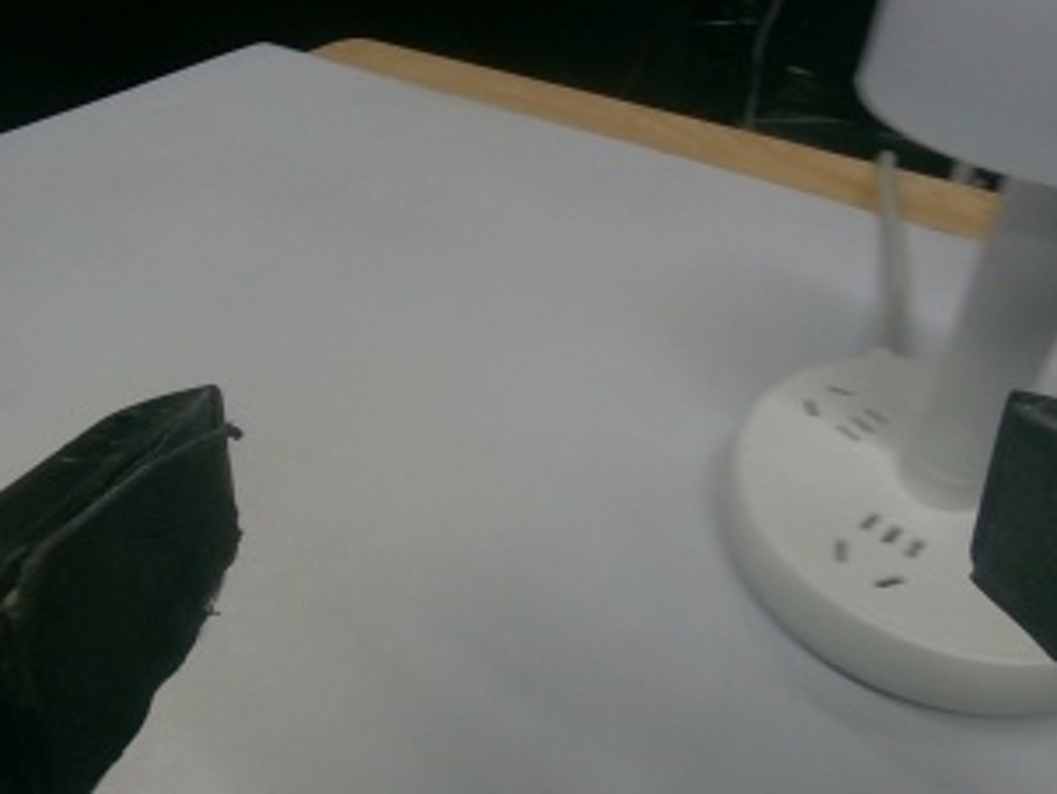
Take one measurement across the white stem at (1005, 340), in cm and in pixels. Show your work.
Real span ≈ 2.1 cm
Opposite edges: (960, 317), (1044, 361)
Span in pixels = √((1044 - 960)² + (361 - 317)²) = 95 px
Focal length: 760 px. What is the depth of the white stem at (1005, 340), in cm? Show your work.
Depth = focal length × real span / span in pixels = 760 × 2.1 / 95 = 16.8 cm
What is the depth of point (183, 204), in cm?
43.1
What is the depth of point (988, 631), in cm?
18.4
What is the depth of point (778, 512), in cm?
21.5
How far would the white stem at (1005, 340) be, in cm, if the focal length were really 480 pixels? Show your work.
Depth = focal length × real span / span in pixels = 480 × 2.1 / 95 = 10.6 cm
